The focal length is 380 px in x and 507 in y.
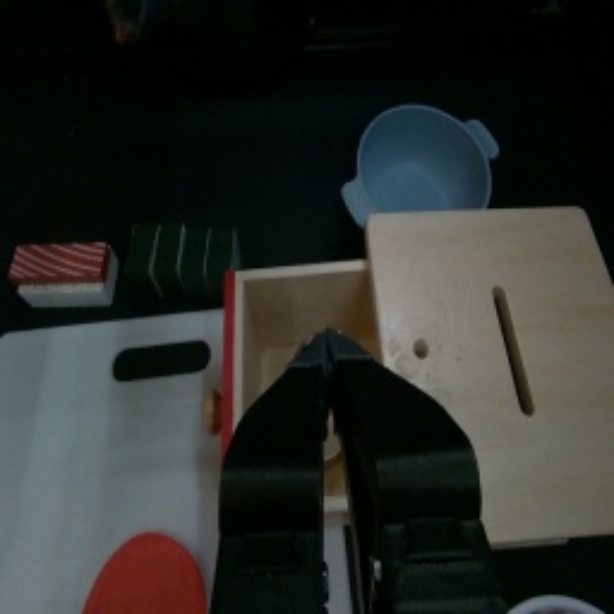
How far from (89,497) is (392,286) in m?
0.245

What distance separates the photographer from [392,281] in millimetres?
228

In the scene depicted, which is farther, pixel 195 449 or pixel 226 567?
pixel 195 449

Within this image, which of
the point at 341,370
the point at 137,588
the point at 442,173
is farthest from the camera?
the point at 442,173

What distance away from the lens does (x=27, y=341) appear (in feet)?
1.053

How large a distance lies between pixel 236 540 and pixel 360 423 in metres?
0.033

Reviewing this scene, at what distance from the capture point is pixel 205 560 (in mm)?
259

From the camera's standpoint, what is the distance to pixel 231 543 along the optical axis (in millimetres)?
70

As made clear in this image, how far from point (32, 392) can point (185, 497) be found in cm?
14.8

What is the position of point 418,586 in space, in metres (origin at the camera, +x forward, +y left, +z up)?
(0.064, -0.020, -0.036)

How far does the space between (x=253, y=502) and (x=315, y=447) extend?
15mm

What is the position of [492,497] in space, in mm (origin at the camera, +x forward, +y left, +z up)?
(182, -92, -70)

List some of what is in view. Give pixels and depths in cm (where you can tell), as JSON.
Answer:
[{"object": "dark green sushi roll", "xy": [185, 248], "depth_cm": 32.2}, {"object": "pale wooden box", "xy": [492, 301]}, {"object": "red-and-white toy", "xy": [65, 272], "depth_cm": 32.3}, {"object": "blue-grey bowl", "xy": [428, 166], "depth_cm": 42.1}]

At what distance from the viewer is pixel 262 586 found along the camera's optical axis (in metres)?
0.065

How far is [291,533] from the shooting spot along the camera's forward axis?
0.232 feet

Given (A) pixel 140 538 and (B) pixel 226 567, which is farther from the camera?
(A) pixel 140 538

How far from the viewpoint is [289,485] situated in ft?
0.232

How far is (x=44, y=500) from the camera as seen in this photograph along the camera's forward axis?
0.273 m
